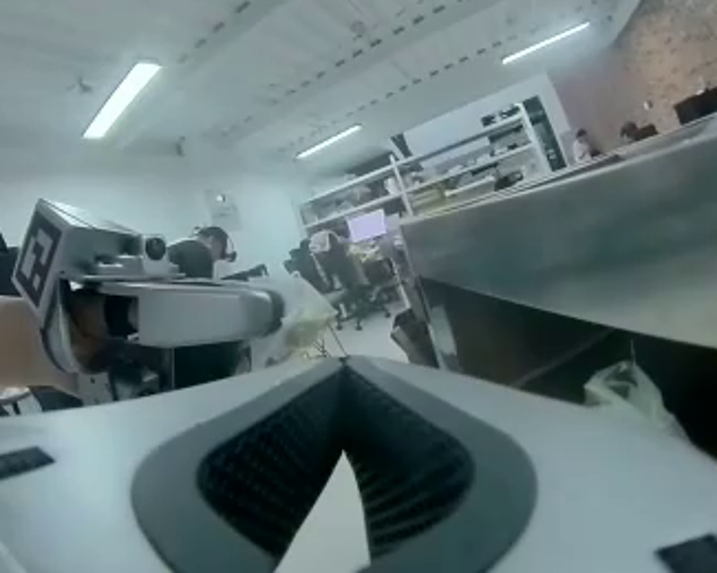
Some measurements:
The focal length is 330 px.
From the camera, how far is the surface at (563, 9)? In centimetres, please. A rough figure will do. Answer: 241 centimetres.
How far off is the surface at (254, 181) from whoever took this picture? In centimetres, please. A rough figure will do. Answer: 408 centimetres.
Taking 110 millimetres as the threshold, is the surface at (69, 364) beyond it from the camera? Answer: Yes.
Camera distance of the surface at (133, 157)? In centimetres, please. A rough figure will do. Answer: 300 centimetres.
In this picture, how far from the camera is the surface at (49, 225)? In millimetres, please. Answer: 157 millimetres.
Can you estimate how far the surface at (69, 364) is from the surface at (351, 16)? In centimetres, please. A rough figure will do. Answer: 294 centimetres.
